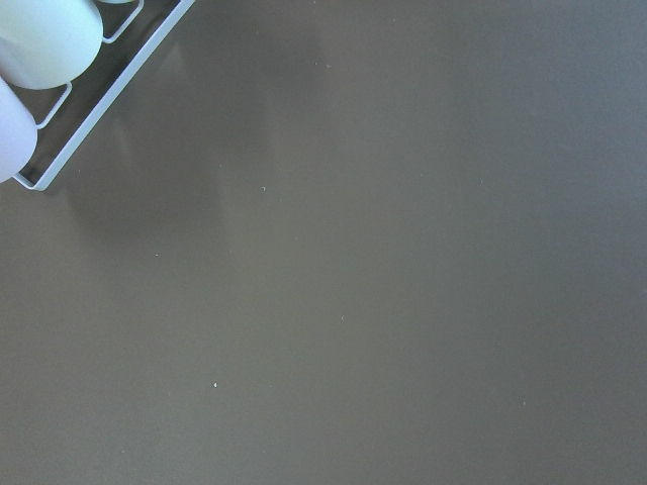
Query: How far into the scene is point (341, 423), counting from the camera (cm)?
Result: ~39.0 cm
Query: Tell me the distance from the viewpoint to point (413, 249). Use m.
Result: ~0.386 m
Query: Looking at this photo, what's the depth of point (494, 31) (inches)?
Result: ~15.0 in
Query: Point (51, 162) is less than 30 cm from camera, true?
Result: nope
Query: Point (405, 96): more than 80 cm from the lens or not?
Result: nope
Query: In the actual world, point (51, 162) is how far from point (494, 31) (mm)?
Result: ~375 mm
